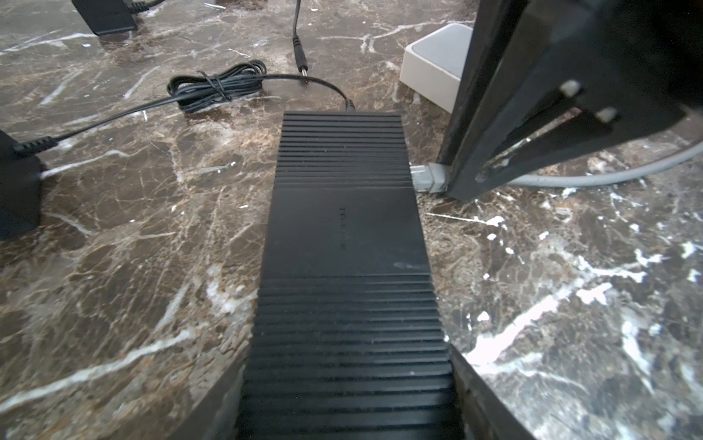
depth of the white box near x=433, y=64:
0.175 meters.
camera-to-black ribbed switch near x=342, y=235 distance:
0.099 meters.
the grey plug near x=427, y=177 camera distance:
0.133 meters.
